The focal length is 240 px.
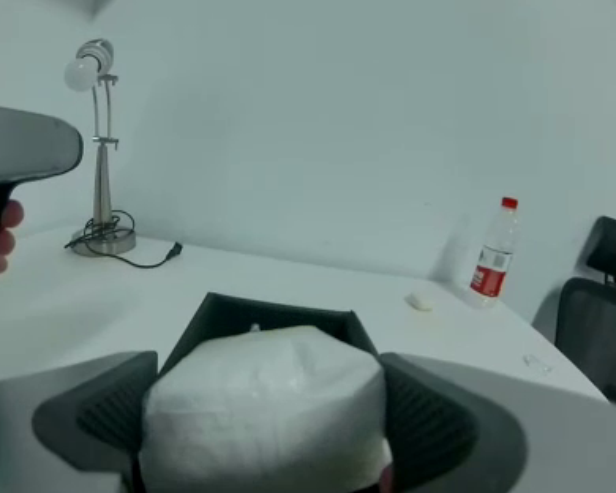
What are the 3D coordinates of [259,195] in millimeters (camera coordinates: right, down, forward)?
(-109, -119, 533)

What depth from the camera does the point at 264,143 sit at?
0.502 metres

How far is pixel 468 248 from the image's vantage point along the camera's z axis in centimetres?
57.0

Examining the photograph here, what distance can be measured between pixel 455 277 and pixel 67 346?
0.774m

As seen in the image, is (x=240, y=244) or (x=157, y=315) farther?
(x=240, y=244)

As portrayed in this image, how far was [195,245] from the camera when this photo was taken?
0.563 metres

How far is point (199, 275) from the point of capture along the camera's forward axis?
40.5 centimetres

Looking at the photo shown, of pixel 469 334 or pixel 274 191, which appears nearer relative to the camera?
pixel 469 334

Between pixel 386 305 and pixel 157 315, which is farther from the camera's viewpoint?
pixel 386 305

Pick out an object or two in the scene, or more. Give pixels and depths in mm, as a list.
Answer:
- tissue [261,424]: 60 mm

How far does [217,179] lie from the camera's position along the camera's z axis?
20.56 inches

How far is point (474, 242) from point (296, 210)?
45.6 cm

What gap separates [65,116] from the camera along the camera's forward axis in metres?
0.421

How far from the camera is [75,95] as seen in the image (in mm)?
430

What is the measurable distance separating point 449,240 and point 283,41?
60.6cm

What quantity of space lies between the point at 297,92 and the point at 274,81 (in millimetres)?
60

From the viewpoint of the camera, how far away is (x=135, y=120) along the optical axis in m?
0.476

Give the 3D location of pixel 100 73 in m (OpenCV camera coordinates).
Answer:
(-0.287, -0.255, 0.212)
